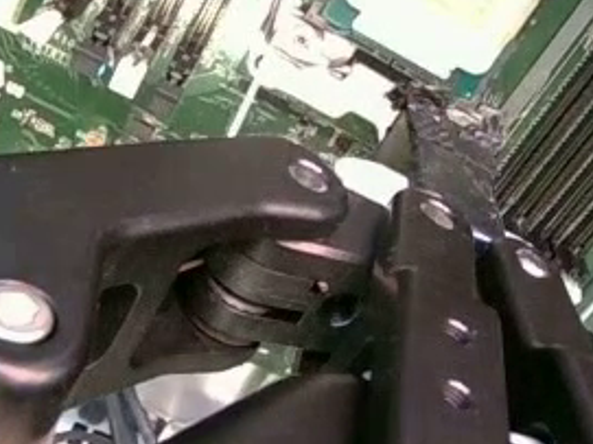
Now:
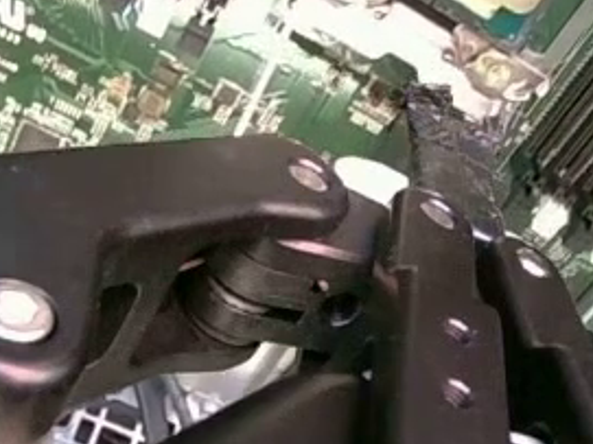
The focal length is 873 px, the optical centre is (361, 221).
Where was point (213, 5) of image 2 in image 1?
[182, 67]
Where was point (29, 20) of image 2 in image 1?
[8, 78]
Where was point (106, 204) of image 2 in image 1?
on the gripper
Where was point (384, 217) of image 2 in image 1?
on the gripper
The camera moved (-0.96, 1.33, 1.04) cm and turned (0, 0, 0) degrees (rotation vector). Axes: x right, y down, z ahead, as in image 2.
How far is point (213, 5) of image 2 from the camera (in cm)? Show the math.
Match in image 1: (182, 67)
Lens distortion: small
Without the rotation = (182, 67) rotated by (0, 0, 0) degrees = (182, 67)
Disparity in y = 67 - 5 = 62 px
Pixels from centre = 67 - 221 = -154 px
Depth = (focal length * move down - pixels from centre * move ahead) / disparity = (873 * 1.33 - (-154) * 1.04) / 62 = (1161.09 - (-160.16)) / 62 = 1321.25 / 62 = 21.3 cm
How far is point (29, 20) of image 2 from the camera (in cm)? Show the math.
Match in image 1: (8, 78)
Lens distortion: small
Without the rotation = (8, 78) rotated by (0, 0, 0) degrees = (8, 78)
Disparity in y = 78 - 20 = 58 px
Pixels from centre = 78 - 221 = -143 px
Depth = (focal length * move down - pixels from centre * move ahead) / disparity = (873 * 1.33 - (-143) * 1.04) / 58 = (1161.09 - (-148.72)) / 58 = 1309.81 / 58 = 22.6 cm
